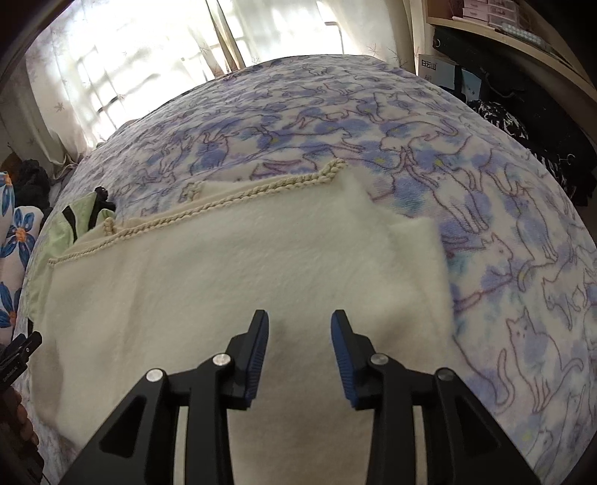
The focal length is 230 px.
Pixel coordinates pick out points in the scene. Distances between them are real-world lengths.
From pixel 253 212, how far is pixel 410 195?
6.61 inches

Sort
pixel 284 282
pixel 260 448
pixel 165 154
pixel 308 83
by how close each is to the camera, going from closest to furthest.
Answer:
pixel 260 448, pixel 284 282, pixel 165 154, pixel 308 83

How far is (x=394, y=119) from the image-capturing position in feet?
0.99

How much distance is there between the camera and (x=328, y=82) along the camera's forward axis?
0.43m

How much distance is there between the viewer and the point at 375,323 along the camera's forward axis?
0.15 meters

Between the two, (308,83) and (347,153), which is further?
(308,83)

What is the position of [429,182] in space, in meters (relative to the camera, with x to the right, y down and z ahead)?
(0.154, -0.088, 0.230)

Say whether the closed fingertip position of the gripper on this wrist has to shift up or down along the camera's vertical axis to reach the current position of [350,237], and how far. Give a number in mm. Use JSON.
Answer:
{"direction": "up", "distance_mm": 54}

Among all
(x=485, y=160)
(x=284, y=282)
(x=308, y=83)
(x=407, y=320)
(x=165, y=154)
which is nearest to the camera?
(x=407, y=320)

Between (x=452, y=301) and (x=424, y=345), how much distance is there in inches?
1.75

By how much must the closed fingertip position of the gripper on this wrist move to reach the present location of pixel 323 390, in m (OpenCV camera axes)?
(0.014, 0.048, -0.003)

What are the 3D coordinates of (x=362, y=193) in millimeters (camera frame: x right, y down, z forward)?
(60, -61, 207)

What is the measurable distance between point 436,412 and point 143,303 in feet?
0.72

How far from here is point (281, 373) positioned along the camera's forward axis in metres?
0.13

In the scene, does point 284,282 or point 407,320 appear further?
point 284,282

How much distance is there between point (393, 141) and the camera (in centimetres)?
27.8

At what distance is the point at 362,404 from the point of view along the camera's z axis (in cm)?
6.6

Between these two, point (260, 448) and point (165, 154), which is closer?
point (260, 448)

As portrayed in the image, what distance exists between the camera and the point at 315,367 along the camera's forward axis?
136 millimetres

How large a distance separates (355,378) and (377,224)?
0.15 metres

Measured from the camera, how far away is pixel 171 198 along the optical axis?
0.29 m

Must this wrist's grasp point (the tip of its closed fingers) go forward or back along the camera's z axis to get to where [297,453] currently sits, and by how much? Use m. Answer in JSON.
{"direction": "back", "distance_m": 0.025}

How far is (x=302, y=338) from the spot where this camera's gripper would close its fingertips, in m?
0.03

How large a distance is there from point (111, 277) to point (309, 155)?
289 millimetres

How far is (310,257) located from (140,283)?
165 mm

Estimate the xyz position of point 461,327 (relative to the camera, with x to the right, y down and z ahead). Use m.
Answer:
(0.134, 0.058, 0.148)

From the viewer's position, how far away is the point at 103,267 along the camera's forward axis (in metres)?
0.20
